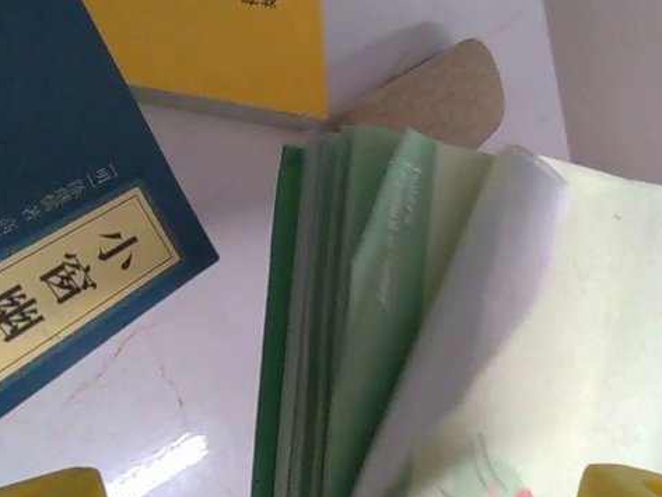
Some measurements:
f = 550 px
- Suppose someone nudged the yellow book located at (220,24) farther from the gripper. In the camera's view, would it shift left or right? Answer in JSON.
- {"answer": "left"}
- To measure how far the yellow book located at (220,24) is from the gripper, holding the tape's zero end at the yellow book located at (220,24), which way would the tape run as seen from the camera, right or left? Answer in JSON.
- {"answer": "right"}
